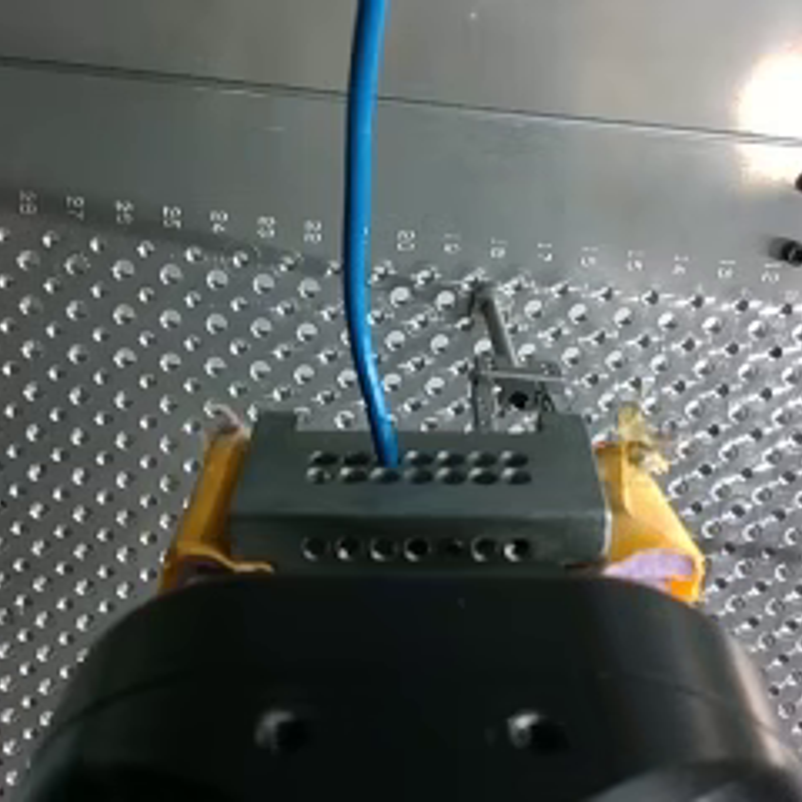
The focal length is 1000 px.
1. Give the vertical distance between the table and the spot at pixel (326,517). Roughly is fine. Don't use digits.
Thirty-three centimetres
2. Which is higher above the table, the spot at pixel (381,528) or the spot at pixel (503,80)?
The spot at pixel (381,528)
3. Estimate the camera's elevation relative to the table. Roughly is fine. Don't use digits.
Forty-three centimetres
